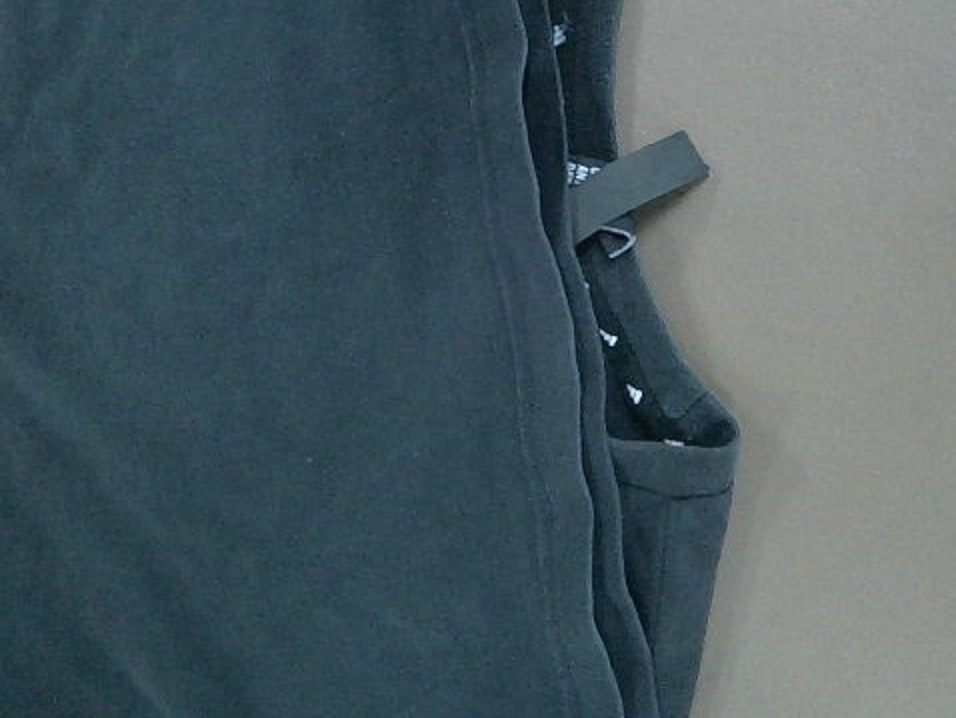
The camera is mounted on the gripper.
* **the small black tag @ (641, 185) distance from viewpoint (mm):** 279
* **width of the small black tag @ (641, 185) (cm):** 1.7
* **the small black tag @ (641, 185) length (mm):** 43
